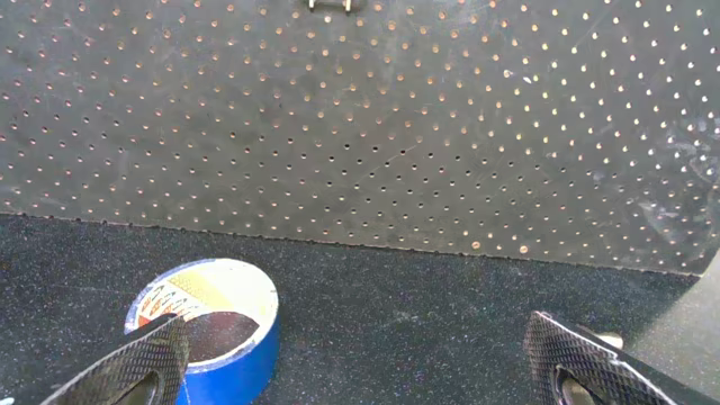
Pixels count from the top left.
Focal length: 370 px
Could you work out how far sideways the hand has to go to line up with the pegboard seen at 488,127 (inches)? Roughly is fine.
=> About 4 inches to the right.
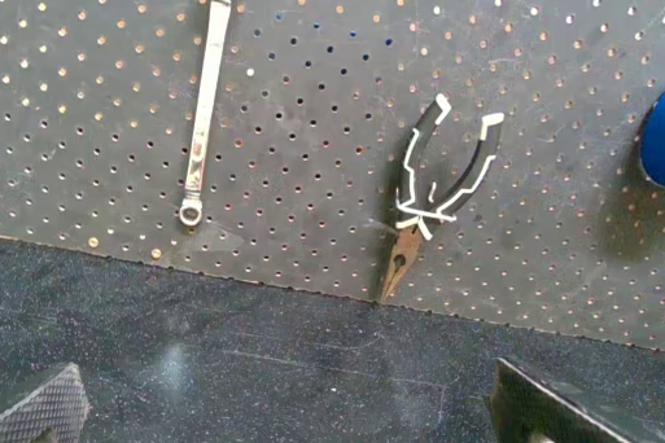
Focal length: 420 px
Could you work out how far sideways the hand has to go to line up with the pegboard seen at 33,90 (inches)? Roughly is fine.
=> About 7 inches to the left.
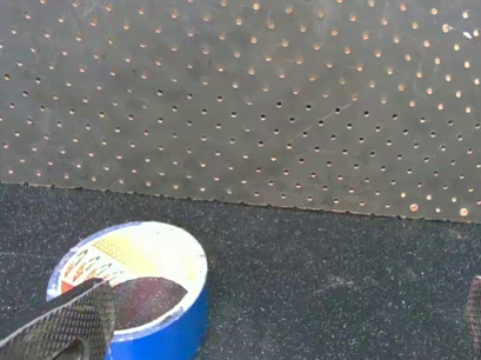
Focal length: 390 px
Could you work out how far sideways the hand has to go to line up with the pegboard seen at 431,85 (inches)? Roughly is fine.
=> About 4 inches to the right.
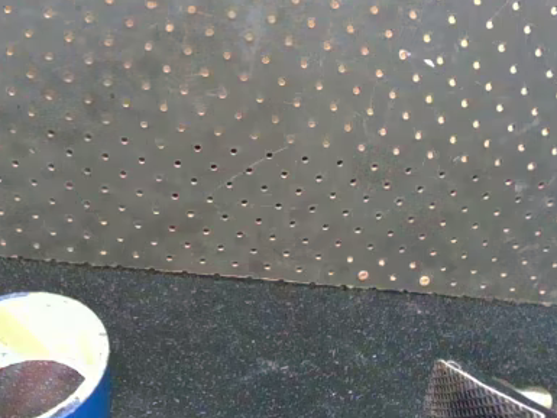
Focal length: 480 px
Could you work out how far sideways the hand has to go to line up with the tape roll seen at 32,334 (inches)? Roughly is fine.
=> About 4 inches to the left.
